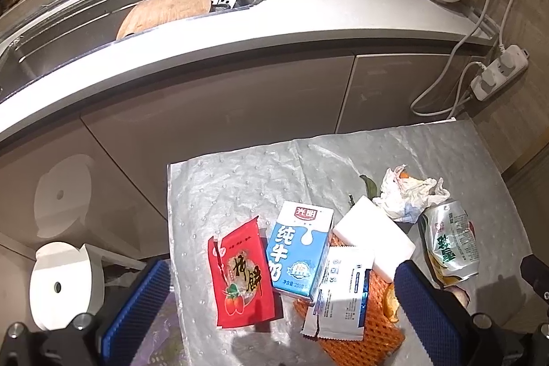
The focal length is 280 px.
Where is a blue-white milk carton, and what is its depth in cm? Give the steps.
Position in the image: (298, 249)
Edge pixels: (268, 242), (326, 255)
Span in the image = sqrt((326 - 268)^2 + (255 - 242)^2) = 59 px
True span: about 6.7 cm
Distance = focal length * true span / span in the image = 280 * 6.7 / 59 = 31.8 cm
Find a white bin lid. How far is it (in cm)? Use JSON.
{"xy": [62, 283], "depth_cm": 55.7}
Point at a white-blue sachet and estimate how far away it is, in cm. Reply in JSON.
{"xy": [342, 301], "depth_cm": 28.3}
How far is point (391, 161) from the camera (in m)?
0.41
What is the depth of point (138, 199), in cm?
58.3
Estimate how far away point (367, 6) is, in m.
0.38
